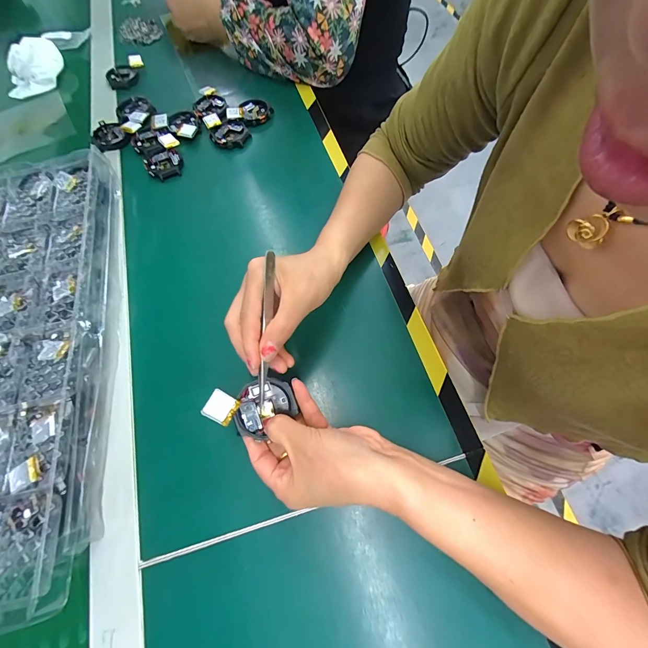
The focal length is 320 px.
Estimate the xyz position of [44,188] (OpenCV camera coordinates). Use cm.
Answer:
(-33.2, -16.1, 37.9)

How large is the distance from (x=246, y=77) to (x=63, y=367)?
51.7 cm

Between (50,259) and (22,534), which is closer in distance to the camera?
(22,534)

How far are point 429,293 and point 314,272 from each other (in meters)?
0.344

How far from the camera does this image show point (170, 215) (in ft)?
1.383

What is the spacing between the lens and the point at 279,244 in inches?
15.27

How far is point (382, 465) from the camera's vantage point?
0.211 metres

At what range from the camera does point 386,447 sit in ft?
0.759

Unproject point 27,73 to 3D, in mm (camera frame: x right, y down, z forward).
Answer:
(-482, -408, 519)

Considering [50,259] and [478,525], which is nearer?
[478,525]

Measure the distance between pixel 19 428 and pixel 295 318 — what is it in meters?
0.258

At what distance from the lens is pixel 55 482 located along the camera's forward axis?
250 mm

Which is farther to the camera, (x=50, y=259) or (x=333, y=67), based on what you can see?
(x=333, y=67)

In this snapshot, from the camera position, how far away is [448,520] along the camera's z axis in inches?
8.10

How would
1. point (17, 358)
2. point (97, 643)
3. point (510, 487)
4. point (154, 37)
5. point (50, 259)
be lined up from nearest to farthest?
point (97, 643)
point (17, 358)
point (50, 259)
point (510, 487)
point (154, 37)

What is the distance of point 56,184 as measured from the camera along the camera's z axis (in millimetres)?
385

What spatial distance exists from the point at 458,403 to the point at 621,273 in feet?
0.538

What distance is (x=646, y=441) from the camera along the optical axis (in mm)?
194

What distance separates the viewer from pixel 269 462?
0.248m

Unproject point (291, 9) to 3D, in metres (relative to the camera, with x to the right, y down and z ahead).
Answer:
(-0.045, -0.437, 0.443)

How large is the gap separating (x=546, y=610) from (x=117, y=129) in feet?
2.242

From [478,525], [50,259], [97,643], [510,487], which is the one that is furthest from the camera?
[510,487]

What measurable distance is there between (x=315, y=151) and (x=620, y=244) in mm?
383
